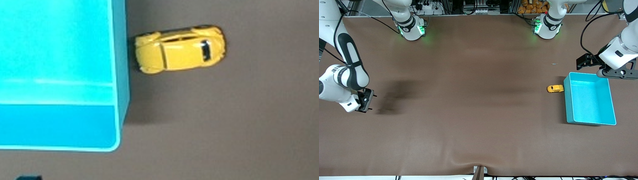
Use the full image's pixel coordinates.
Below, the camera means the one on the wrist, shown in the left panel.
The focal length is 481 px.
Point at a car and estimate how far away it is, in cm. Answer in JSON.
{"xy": [177, 51], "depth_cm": 55.6}
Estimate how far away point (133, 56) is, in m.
0.595
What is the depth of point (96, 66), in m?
0.599
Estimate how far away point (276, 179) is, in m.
0.632
